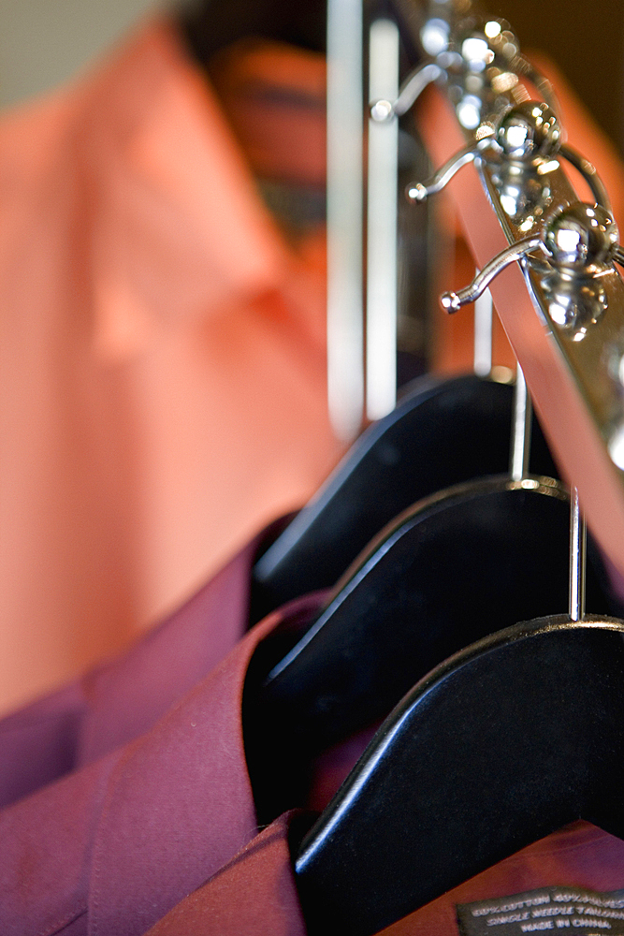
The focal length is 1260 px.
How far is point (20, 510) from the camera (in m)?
0.40
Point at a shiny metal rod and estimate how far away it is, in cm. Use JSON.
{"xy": [383, 224], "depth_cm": 45.6}
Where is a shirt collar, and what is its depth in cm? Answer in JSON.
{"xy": [168, 197], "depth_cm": 41.7}
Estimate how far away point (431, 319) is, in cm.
49.2
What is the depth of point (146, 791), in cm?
25.4
